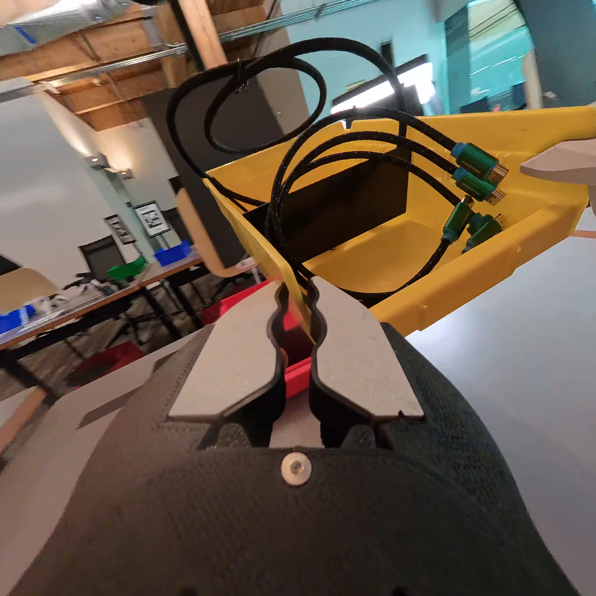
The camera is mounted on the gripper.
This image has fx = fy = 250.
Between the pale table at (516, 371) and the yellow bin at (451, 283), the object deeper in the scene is the pale table.
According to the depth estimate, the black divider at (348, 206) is 25 cm from the camera.
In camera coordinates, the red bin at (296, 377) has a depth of 37 cm.
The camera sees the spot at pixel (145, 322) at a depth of 317 cm.
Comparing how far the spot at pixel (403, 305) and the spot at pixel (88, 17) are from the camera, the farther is the spot at pixel (88, 17).
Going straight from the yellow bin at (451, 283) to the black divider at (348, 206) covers 14 cm.
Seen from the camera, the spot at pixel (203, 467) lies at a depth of 5 cm.
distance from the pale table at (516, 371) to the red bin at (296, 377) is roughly 29 cm
